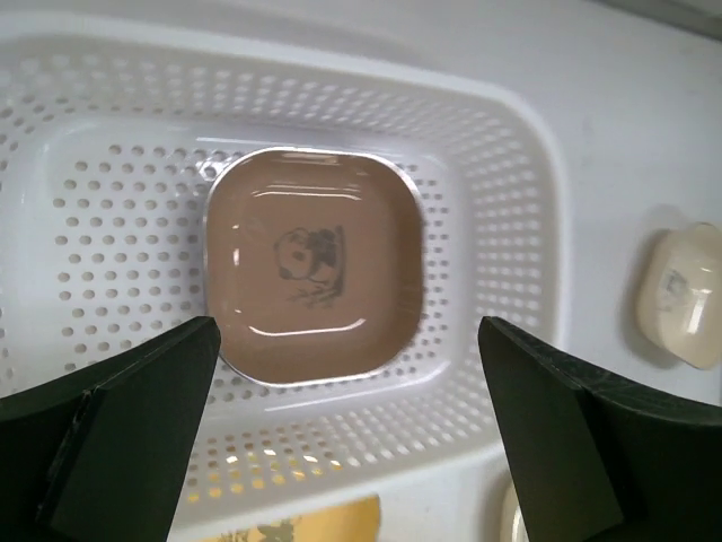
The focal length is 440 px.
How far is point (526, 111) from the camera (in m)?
0.277
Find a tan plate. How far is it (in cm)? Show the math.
Pixel: (314, 276)
Edge pixels: (311, 149), (316, 381)
Size in pixels = √((316 − 311)² + (381 − 149)²) = 232 px
Actual size ≈ 14.2 cm
Depth = focal length × actual size ÷ size in pixels = 440 × 14.2 ÷ 232 = 26.9 cm
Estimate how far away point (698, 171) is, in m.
0.499
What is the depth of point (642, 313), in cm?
46.6
